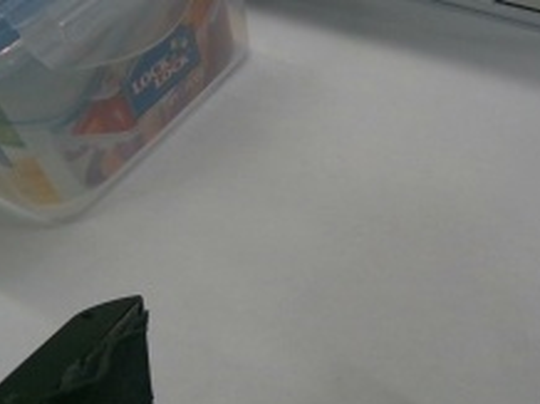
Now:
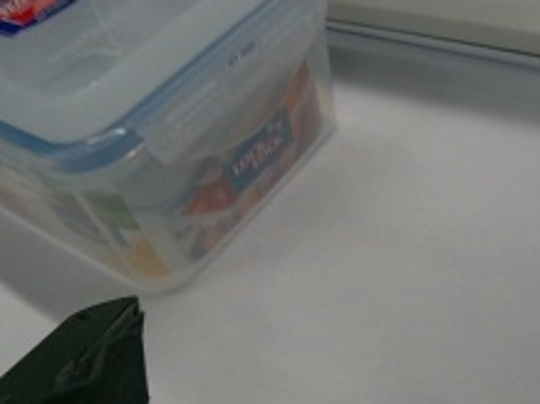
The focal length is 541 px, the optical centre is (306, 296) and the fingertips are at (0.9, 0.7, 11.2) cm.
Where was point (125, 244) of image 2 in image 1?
[9, 164]
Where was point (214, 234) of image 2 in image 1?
[113, 158]
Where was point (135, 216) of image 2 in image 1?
[18, 131]
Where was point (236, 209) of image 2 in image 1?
[138, 132]
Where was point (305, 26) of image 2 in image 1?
out of view
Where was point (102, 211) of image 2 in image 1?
out of view
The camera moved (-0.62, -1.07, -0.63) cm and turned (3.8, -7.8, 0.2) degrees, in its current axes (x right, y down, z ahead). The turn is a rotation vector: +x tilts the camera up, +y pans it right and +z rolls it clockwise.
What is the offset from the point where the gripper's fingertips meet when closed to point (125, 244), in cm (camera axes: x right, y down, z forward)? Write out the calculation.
Same point in image 1: (9, 164)
Lens distortion: small
With the camera's turn undone = (9, 164) rotated by (-3.8, 7.8, -0.2) degrees = (101, 209)
Disparity in y = 209 − 244 = -35 px
Pixels from centre = 209 − 296 = -87 px
Depth = (focal length × move down − pixels from centre × move ahead) ÷ disparity = (541 × (-1.07) − (-87) × (-0.63)) ÷ (-35) = (-578.87 − 54.81) ÷ (-35) = -633.68 ÷ (-35) = 18.1 cm
Right of the camera = (x − centre x) × depth ÷ focal length = (125 − 306) × 18.1 ÷ 541 = -6.1 cm
Down from the camera = (y − centre y) × depth ÷ focal length = (244 − 296) × 18.1 ÷ 541 = -1.7 cm
Offset = (right, down, depth) − fingertips = (-6.1, -1.7, 18.1) − (0.9, 0.7, 11.2) = (-7.0, -2.4, 6.9) cm
Between the fingers? no
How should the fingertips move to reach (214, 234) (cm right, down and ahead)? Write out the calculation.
Same point in image 1: (113, 158)
Lens distortion: small
With the camera's turn undone = (113, 158) rotated by (-3.8, 7.8, -0.2) degrees = (194, 201)
Disparity in y = 201 − 234 = -33 px
Pixels from centre = 201 − 296 = -95 px
Depth = (focal length × move down − pixels from centre × move ahead) ÷ disparity = (541 × (-1.07) − (-95) × (-0.63)) ÷ (-33) = (-578.87 − 59.85) ÷ (-33) = -638.72 ÷ (-33) = 19.4 cm
Right of the camera = (x − centre x) × depth ÷ focal length = (214 − 306) × 19.4 ÷ 541 = -3.3 cm
Down from the camera = (y − centre y) × depth ÷ focal length = (234 − 296) × 19.4 ÷ 541 = -2.2 cm
Offset = (right, down, depth) − fingertips = (-3.3, -2.2, 19.4) − (0.9, 0.7, 11.2) = (-4.2, -2.9, 8.2) cm
Between the fingers? no
